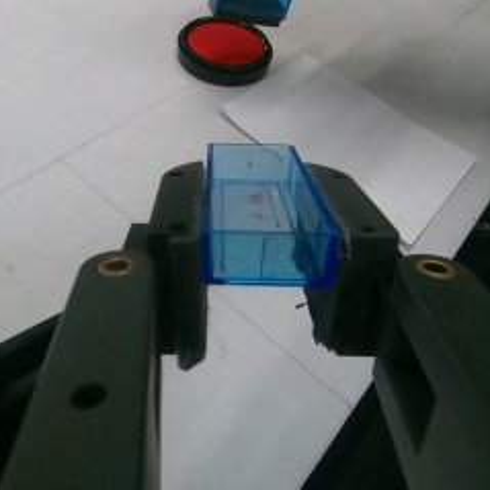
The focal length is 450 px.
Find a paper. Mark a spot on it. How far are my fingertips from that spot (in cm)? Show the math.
Where the fingertips would meet: pixel (241, 224), depth ≈ 10.8 cm
Paper: pixel (306, 109), depth ≈ 30.5 cm
Ahead = object depth − fingertip depth = 30.5 − 10.8 = 19.7 cm
Right of the fingertips ≈ 5.3 cm
Down from the fingertips ≈ -8.8 cm
Total distance = √(ahead² + right² + down²) = √(19.7² + 5.3² + (-8.8)²) = 22.2 cm
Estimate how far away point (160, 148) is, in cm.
26.6
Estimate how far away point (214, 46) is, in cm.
31.4
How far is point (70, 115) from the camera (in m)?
0.271
